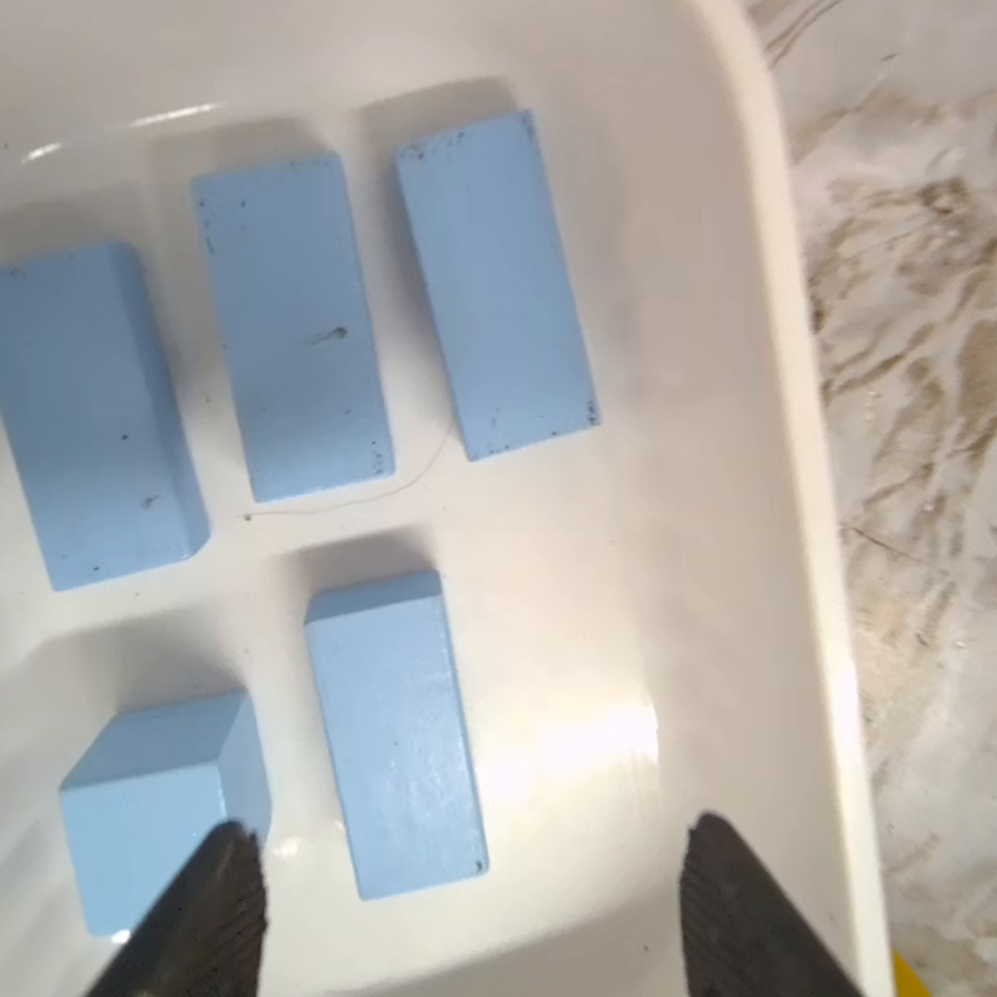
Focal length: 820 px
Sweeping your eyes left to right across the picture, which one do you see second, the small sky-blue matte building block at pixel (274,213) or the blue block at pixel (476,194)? the blue block
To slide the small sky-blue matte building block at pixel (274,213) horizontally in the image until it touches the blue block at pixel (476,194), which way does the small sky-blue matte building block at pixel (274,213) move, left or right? right
